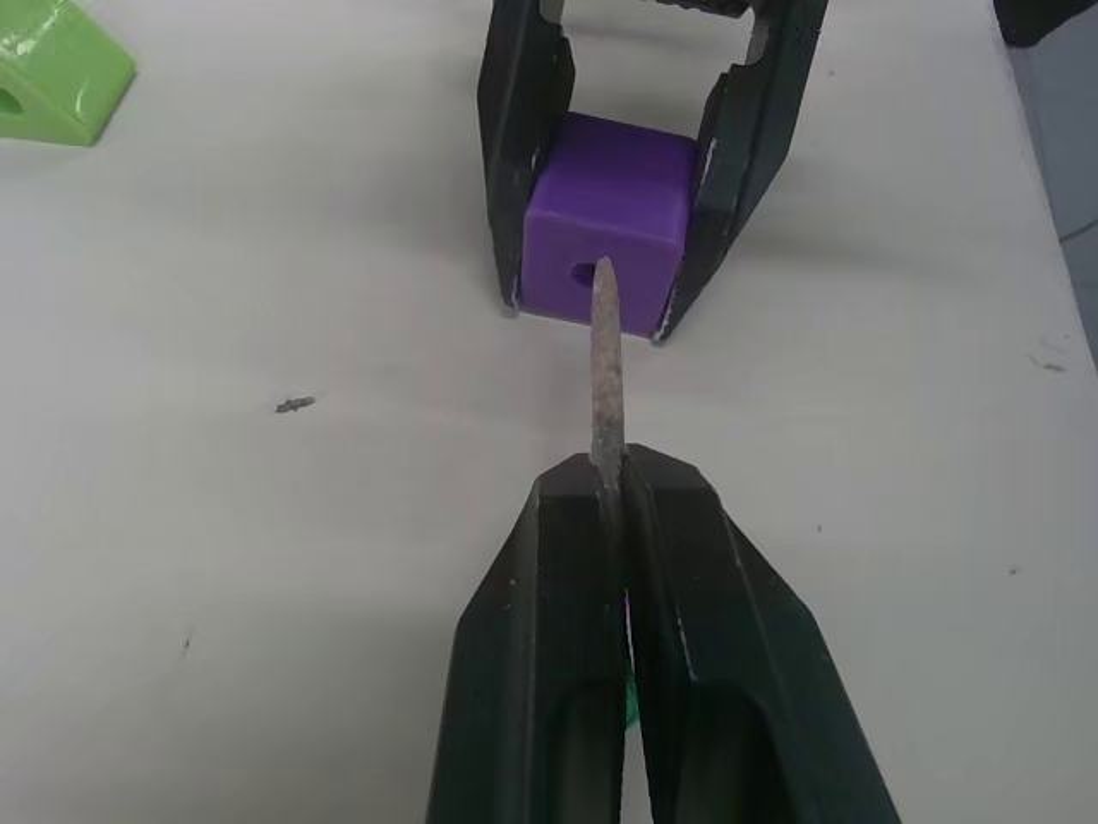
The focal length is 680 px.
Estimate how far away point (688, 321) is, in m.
0.143
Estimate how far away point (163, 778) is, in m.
0.098
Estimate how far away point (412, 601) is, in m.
0.112
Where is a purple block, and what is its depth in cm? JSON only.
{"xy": [611, 193], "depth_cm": 12.4}
